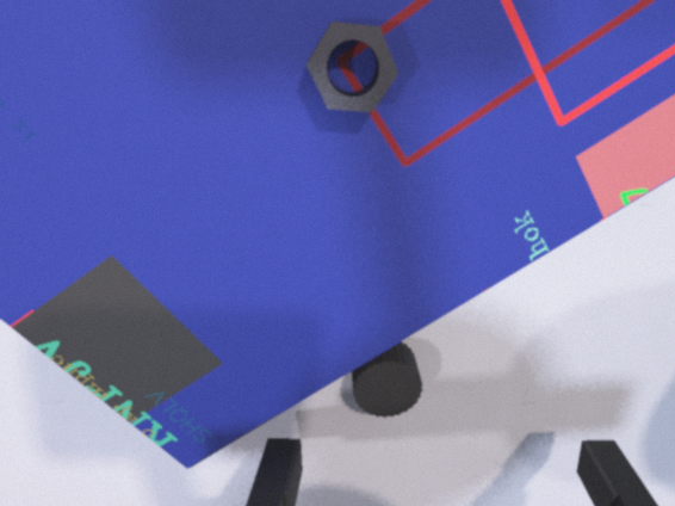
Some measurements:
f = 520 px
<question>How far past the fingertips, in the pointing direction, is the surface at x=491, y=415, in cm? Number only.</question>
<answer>2.1</answer>
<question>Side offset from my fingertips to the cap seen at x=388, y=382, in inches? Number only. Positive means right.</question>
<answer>-0.6</answer>
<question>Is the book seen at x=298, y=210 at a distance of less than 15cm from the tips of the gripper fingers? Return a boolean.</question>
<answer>true</answer>
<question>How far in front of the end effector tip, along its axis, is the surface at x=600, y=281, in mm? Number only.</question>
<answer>18</answer>
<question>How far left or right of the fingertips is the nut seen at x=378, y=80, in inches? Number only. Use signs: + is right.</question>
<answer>-0.7</answer>
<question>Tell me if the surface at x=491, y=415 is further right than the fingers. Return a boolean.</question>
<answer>true</answer>
